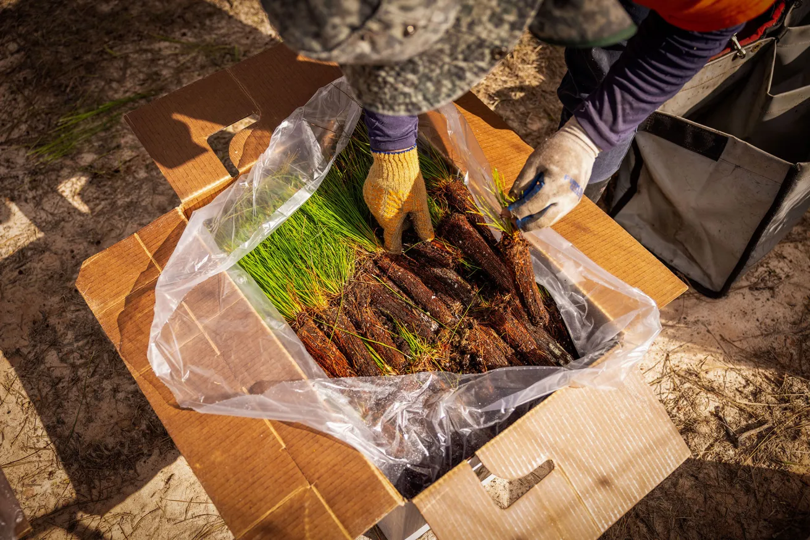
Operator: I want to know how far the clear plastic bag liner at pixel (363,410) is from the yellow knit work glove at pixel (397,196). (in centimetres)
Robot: ~24.6 cm
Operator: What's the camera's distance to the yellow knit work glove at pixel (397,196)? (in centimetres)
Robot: 67.4 cm.
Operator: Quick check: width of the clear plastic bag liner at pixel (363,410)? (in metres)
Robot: That'd be about 0.510 m.
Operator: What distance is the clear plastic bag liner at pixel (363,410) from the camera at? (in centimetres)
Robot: Maybe 60.2 cm.
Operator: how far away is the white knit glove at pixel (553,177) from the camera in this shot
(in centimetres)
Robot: Looks like 60.2 cm.
